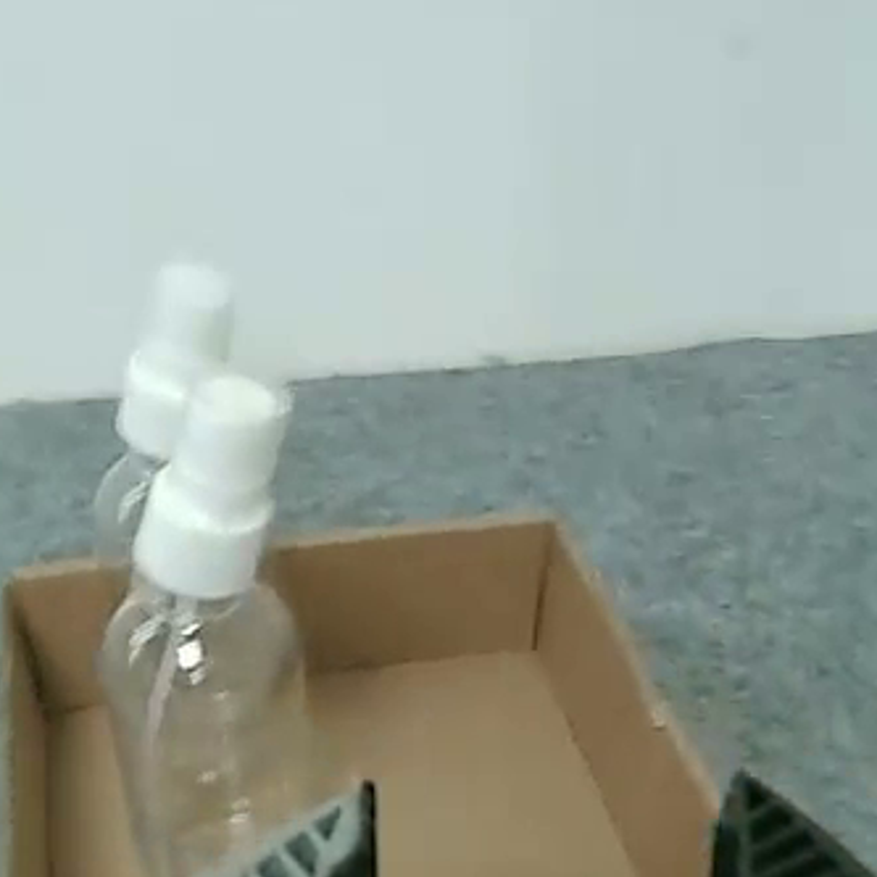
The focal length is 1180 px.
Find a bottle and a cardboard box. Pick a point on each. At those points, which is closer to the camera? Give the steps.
Bottle: at (201, 659), depth ≈ 23.2 cm
Cardboard box: at (541, 733), depth ≈ 33.5 cm
Compare the depths: 23.2 < 33.5
Closer: bottle
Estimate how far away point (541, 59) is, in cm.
44.7
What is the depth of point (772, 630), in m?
0.378
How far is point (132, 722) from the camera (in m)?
0.241
